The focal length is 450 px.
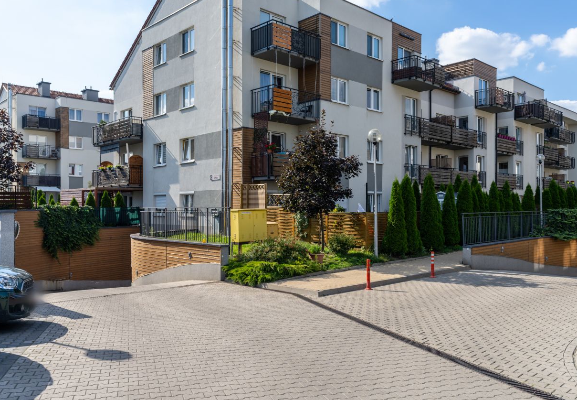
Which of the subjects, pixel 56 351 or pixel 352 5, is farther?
pixel 352 5

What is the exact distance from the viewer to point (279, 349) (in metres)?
6.69

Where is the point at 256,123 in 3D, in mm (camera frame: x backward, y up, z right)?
(-20141, 3399, -1418)

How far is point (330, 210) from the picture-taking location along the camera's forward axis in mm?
15028

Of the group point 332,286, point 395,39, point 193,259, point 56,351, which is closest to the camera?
point 56,351

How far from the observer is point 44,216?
684 inches

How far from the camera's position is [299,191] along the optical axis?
1484cm

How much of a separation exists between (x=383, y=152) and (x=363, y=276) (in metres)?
12.8

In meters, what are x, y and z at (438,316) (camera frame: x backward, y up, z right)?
(-9.00, -2.29, 2.97)

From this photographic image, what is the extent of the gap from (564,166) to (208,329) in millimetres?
44026

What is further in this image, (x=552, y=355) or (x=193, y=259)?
(x=193, y=259)

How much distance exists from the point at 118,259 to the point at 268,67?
37.0 ft

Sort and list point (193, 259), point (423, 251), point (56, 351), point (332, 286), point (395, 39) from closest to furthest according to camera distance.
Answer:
point (56, 351), point (332, 286), point (193, 259), point (423, 251), point (395, 39)

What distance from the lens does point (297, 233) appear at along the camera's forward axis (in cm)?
1726

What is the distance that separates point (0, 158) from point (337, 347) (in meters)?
16.7

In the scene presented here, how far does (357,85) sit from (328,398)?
66.7ft

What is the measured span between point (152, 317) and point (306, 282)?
15.1 ft

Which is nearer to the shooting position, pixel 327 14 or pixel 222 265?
pixel 222 265

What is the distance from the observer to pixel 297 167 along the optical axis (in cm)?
1513

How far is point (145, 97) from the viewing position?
85.3 feet

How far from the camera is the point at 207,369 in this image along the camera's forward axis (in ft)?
18.8

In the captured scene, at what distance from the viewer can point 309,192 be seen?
1472cm

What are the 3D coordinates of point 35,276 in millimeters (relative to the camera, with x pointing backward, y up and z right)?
(-16968, -2898, -9537)
